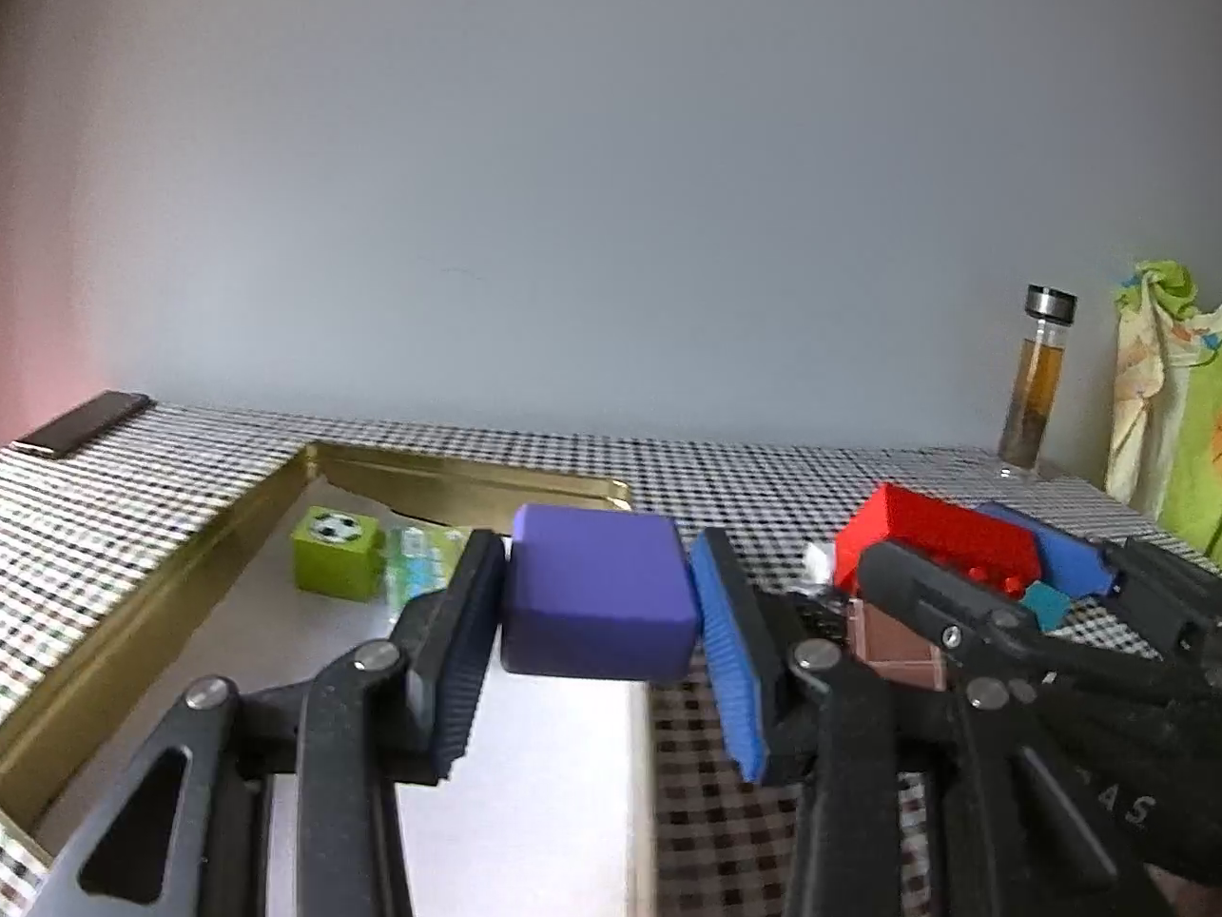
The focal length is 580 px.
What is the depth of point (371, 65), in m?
0.445
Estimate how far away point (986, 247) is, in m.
0.541
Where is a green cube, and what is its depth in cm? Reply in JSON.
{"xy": [336, 548], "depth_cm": 24.2}
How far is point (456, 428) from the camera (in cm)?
51.9
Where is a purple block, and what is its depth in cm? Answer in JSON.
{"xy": [600, 600], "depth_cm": 10.5}
